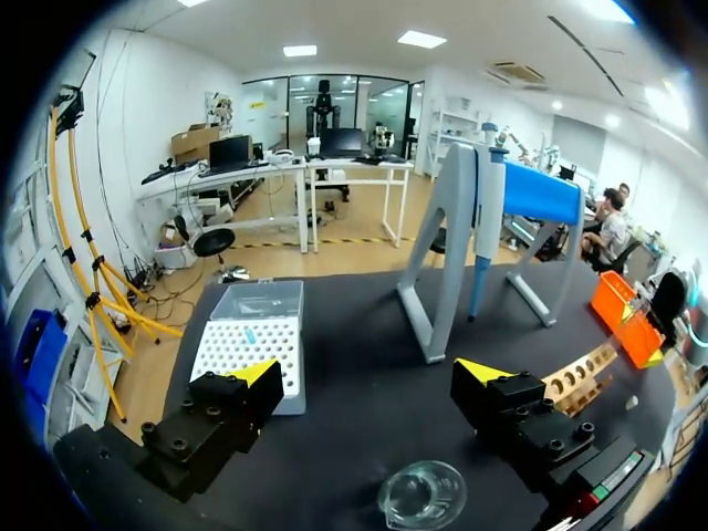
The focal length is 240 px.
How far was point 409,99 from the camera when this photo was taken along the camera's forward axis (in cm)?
435.3

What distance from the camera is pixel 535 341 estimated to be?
339mm

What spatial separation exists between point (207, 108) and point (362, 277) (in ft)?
13.391

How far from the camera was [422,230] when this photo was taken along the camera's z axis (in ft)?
1.038

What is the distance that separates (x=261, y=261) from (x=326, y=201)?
133.7 centimetres

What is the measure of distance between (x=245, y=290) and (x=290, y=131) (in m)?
5.576

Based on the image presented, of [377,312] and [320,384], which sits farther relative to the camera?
[377,312]

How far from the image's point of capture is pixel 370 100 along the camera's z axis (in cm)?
438.7

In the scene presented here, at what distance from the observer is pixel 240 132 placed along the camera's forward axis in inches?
159.35

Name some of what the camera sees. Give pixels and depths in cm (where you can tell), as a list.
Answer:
- pipette (482, 231): 22.2 cm
- beaker (422, 493)

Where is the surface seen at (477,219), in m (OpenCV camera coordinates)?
(0.120, -0.062, 0.227)

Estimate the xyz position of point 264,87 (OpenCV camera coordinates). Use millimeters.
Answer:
(-2293, -4301, 3669)

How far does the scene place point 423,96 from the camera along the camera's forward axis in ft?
12.079

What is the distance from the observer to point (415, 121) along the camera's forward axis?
4.717 m

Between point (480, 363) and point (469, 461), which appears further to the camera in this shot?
point (480, 363)

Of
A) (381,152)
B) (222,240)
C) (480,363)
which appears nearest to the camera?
(480,363)

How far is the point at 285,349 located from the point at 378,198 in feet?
10.103

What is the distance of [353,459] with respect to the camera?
0.202 metres
